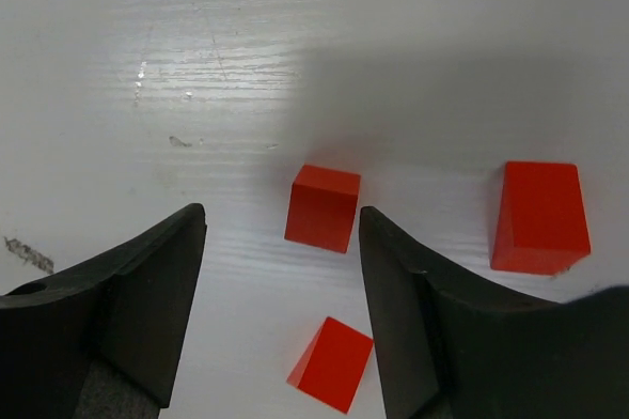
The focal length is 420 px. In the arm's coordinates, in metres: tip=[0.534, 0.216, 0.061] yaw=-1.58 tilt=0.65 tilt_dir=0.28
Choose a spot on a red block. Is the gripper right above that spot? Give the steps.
Red block: at (541, 233)
Where the gripper would land: (287, 204)
Gap right in the image ≈ 0.091 m
Gap up in the image ≈ -0.005 m
Image right, in the arm's axes = (cos(yaw), sin(yaw)) = (cos(-1.58), sin(-1.58)) = (-0.009, -1.000)
Image up, in the arm's axes = (-sin(yaw), cos(yaw)) = (1.000, -0.009)
Move = gap right · image right + gap up · image up = 0.091 · (-0.009, -1.000) + (-0.005) · (1.000, -0.009) = (-0.006, -0.091) m
Target = tip + move = (0.534, 0.216) + (-0.006, -0.091) = (0.528, 0.125) m
Length of the move = √((-0.006)² + (-0.091)²) = 0.091 m
Lined up (within 0.02 m)? 0.091 ≥ 0.02, so no
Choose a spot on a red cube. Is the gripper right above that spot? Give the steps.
Red cube: at (324, 200)
Where the gripper would land: (287, 204)
Gap right in the image ≈ 0.014 m
Gap up in the image ≈ 0.003 m
Image right, in the arm's axes = (cos(yaw), sin(yaw)) = (cos(-1.58), sin(-1.58)) = (-0.009, -1.000)
Image up, in the arm's axes = (-sin(yaw), cos(yaw)) = (1.000, -0.009)
Move = gap right · image right + gap up · image up = 0.014 · (-0.009, -1.000) + 0.003 · (1.000, -0.009) = (0.003, -0.014) m
Target = tip + move = (0.534, 0.216) + (0.003, -0.014) = (0.537, 0.202) m
Length of the move = √(0.003² + (-0.014)²) = 0.014 m
Lined up (within 0.02 m)? 0.014 < 0.02, so yes
